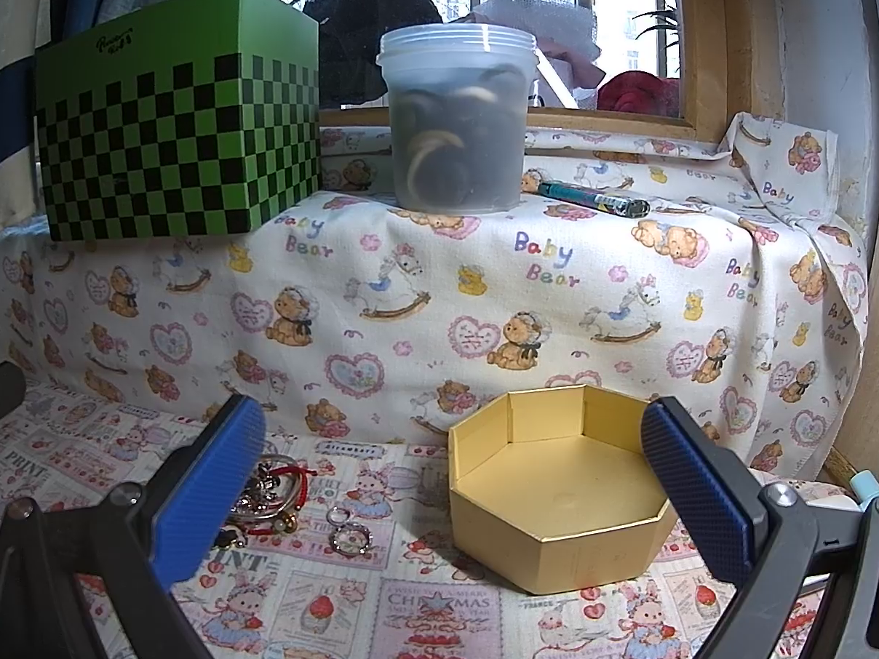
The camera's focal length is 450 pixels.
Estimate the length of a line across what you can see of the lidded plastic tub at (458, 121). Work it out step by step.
Real size ≈ 7.8 cm
Edges: (389, 114), (526, 123)
Size in the image = √((526 − 389)² + (123 − 114)²) = 137 px
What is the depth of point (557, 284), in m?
0.232
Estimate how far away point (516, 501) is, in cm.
21.5
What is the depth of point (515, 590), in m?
0.159
